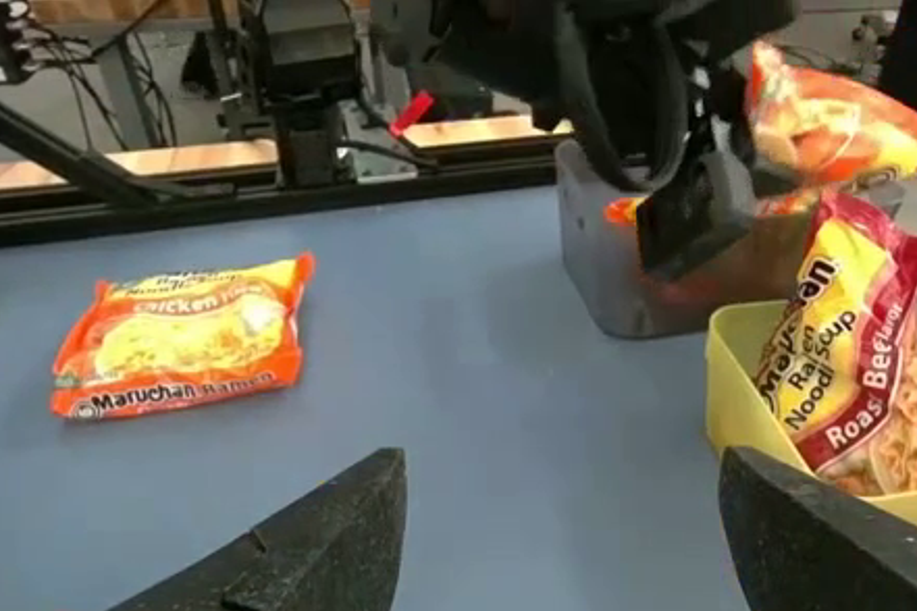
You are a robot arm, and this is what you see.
Query: Tell me how wide the packet at [179, 341] is. In meters, please. Use a full sentence.
Result: The packet at [179, 341] is approximately 0.130 metres in width.
Query: Work out how far the packet at [179, 341] is from the camera's viewpoint. In meters, please. Use a full sentence.
Result: The camera sees the packet at [179, 341] at a depth of 0.371 metres.
